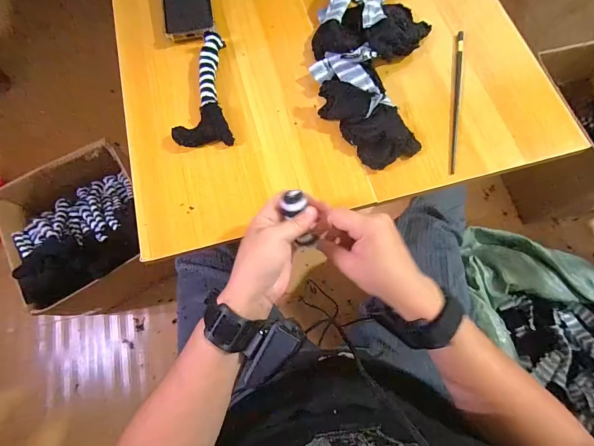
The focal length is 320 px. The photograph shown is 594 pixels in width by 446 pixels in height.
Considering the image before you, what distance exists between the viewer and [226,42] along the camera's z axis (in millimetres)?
480

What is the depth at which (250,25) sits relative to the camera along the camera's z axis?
0.492 metres

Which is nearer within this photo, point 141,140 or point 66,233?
point 141,140

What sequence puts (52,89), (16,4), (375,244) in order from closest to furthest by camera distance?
(375,244), (16,4), (52,89)

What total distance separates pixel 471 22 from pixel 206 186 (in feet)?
1.503

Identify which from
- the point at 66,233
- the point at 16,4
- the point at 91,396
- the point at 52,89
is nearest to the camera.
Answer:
the point at 66,233

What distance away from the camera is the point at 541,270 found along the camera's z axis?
73.6cm

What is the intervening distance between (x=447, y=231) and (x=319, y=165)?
0.331m

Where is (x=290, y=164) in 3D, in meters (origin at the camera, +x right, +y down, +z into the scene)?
(-0.009, -0.077, 0.423)

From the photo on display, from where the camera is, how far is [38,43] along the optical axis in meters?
1.041

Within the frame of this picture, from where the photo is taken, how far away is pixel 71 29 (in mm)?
1123

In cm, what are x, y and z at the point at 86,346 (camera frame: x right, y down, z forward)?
(-53.1, 31.1, 81.2)

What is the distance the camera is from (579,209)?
0.858 m

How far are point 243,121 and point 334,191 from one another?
15.9cm

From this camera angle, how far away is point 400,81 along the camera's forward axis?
45.7 cm

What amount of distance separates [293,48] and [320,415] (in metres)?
0.481

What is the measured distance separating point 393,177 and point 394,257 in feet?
0.461

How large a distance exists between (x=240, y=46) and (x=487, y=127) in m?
0.369

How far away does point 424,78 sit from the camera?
456 millimetres

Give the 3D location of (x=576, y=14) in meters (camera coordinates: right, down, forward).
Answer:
(0.911, -0.677, 1.045)

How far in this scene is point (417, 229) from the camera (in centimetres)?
61.8

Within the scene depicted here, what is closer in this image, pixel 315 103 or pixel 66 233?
pixel 315 103

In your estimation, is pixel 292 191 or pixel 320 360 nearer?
pixel 292 191
